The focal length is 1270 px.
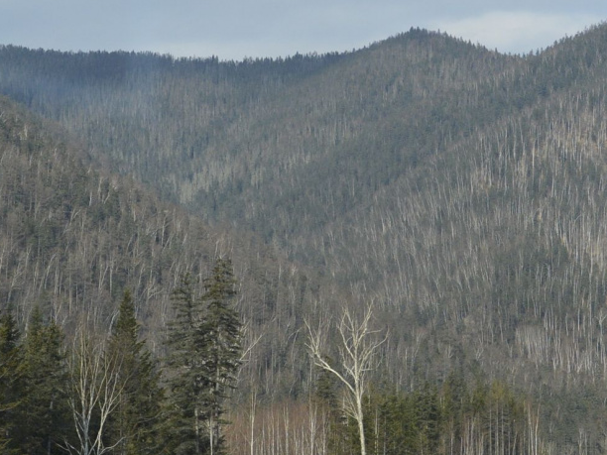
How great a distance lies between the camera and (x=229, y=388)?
70.5 metres

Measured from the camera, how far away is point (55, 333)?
71139 mm

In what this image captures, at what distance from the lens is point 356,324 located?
5659cm

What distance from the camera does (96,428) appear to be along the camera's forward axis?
71486 millimetres

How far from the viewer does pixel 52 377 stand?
68.0 metres

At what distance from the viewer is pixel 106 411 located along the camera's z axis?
62.2 metres

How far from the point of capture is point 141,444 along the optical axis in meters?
70.7
